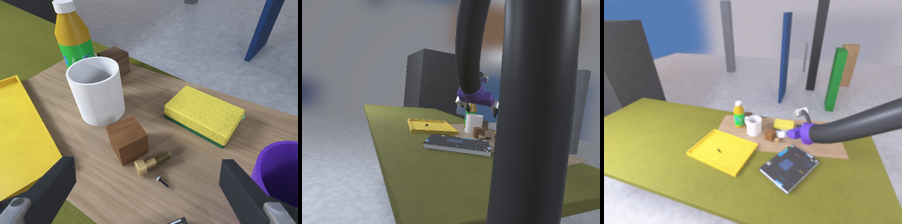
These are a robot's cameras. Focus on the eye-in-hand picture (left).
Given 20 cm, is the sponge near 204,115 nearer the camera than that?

no

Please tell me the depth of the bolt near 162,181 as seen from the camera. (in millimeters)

220 mm

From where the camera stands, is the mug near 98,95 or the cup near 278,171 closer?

the cup

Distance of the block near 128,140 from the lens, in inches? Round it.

9 in

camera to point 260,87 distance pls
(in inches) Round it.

57 in

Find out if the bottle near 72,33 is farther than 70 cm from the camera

no

